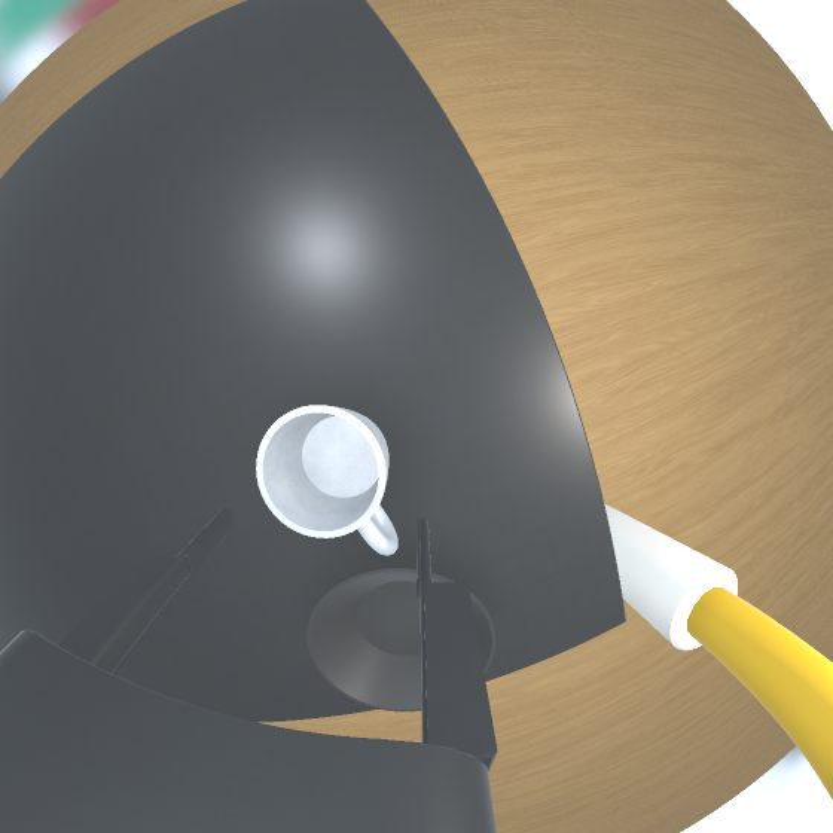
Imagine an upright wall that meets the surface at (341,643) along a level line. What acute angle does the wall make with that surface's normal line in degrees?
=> 56°
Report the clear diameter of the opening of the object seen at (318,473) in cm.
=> 6.3 centimeters
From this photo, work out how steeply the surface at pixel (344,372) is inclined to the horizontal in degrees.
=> 0°
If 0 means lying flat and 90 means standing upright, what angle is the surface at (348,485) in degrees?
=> 0°
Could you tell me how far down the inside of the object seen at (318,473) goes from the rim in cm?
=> 6.4 centimeters
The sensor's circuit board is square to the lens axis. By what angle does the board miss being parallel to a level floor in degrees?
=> 2°
